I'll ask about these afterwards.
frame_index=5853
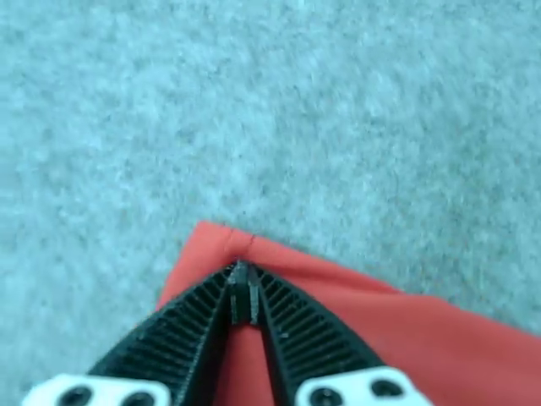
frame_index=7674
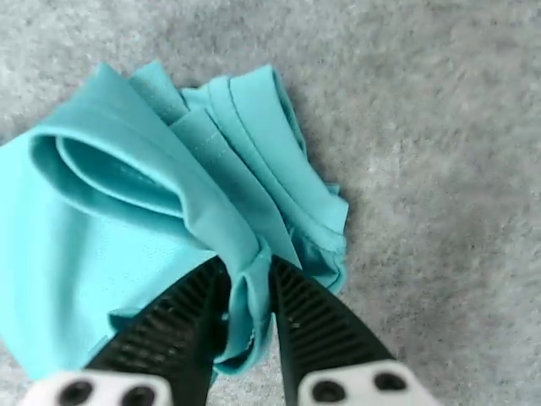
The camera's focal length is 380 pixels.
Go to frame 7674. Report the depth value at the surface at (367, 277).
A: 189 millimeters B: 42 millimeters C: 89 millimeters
A
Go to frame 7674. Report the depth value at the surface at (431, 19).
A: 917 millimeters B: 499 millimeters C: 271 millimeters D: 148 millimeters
D
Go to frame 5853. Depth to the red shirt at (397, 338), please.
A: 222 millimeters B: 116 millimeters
B
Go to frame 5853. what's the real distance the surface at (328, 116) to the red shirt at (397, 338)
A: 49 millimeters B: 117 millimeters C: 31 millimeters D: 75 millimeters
D
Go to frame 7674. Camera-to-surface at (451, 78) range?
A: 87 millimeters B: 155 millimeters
B
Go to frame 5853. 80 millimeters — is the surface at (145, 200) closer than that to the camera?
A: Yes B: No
B
